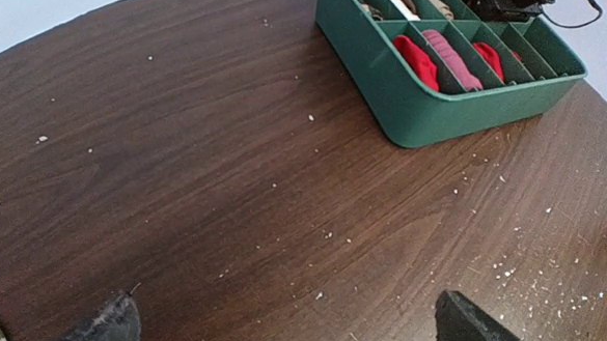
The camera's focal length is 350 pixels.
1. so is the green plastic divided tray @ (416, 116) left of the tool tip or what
No.
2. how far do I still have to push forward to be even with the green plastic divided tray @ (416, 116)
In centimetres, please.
Approx. 18.9 cm.
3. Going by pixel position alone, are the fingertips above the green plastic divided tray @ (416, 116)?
No.
